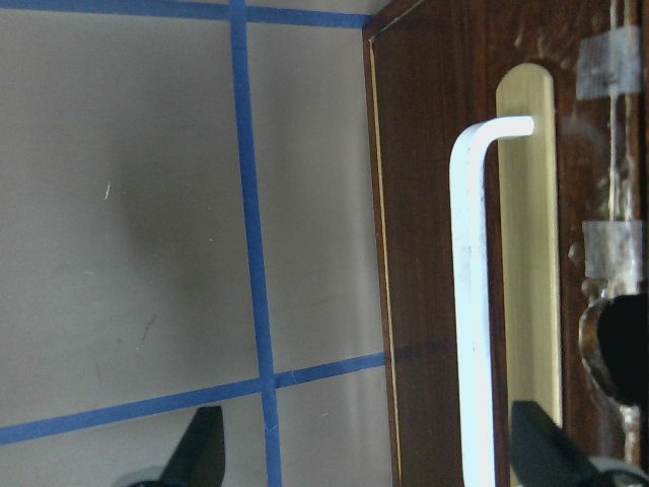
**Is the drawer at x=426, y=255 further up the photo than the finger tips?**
yes

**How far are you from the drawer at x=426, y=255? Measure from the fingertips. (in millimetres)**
139mm

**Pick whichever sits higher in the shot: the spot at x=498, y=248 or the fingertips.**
the spot at x=498, y=248

